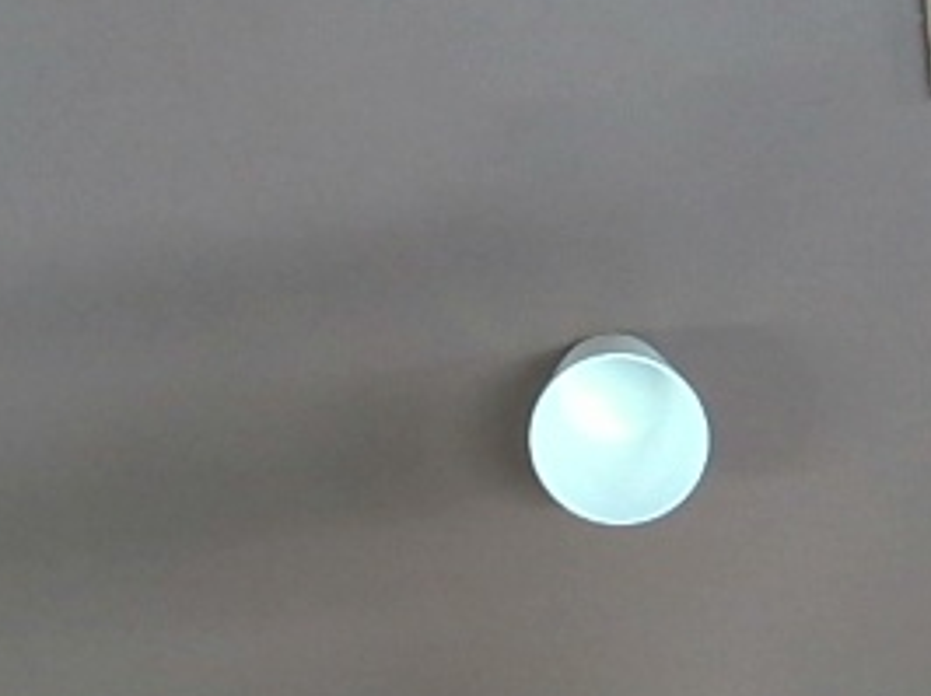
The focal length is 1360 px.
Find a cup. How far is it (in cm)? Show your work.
Pixel: (617, 428)
Edges: (555, 374), (681, 500)
Apparent size = √((681 − 555)² + (500 − 374)²) = 178 px
Actual size ≈ 7.6 cm
Depth = focal length × actual size / apparent size = 1360 × 7.6 / 178 = 58.1 cm
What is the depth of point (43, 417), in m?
0.66
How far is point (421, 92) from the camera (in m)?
0.63
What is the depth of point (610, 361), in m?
0.57
